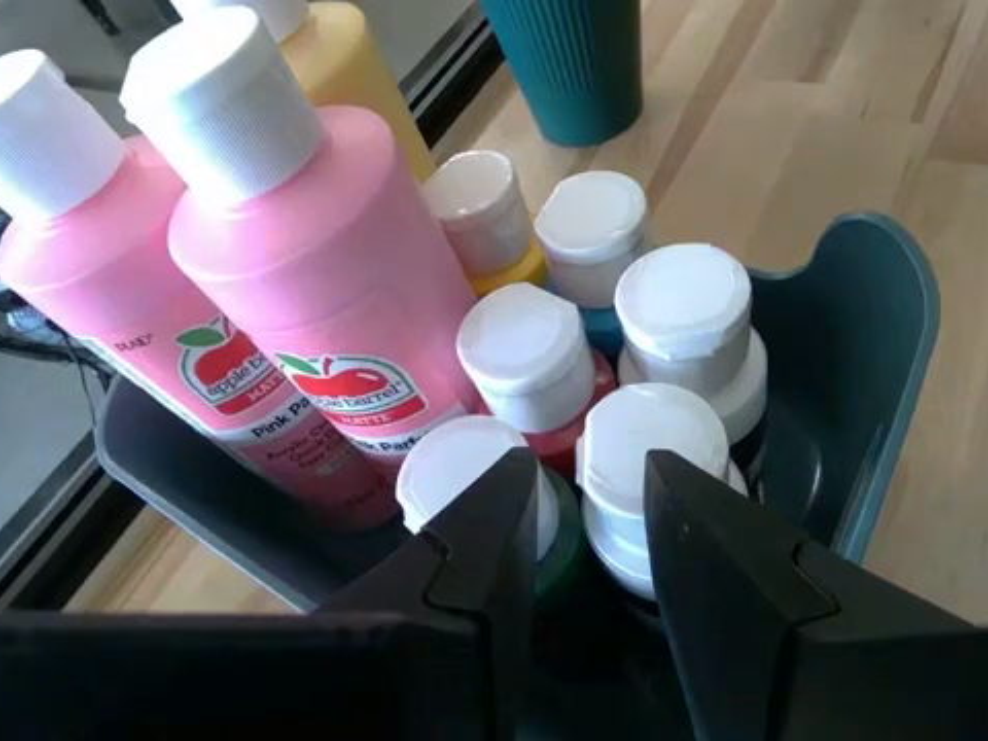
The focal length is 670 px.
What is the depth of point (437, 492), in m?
0.122
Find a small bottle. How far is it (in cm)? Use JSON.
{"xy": [307, 239], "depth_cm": 11.7}
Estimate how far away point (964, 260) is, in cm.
23.8
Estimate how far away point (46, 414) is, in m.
1.691
